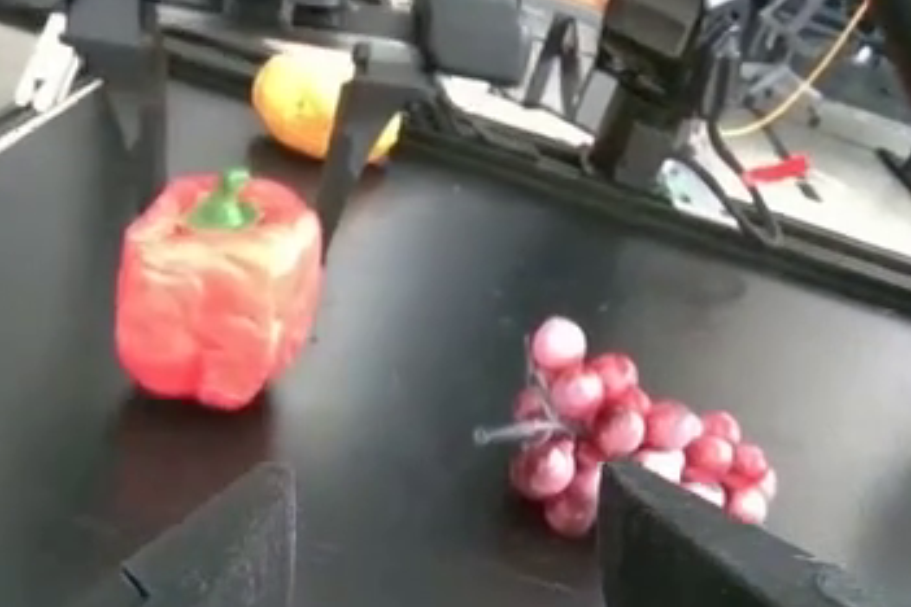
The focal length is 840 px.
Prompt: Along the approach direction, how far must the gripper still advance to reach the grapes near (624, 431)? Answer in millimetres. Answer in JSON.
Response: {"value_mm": 174}

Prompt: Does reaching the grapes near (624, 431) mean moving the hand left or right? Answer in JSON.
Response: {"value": "right"}

